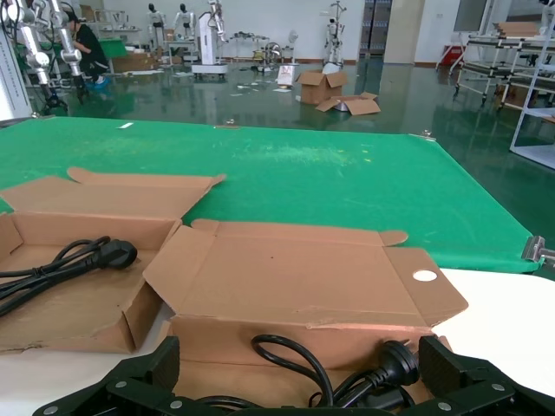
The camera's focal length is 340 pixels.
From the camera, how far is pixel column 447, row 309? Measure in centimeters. about 32.1 centimeters
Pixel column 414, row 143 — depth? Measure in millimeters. about 837 millimeters
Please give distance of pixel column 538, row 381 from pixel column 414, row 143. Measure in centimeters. about 62.6 centimeters
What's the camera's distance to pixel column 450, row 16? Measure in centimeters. about 550.6 centimeters
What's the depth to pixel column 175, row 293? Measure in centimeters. about 33.1 centimeters
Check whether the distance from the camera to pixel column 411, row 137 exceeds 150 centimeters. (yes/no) no
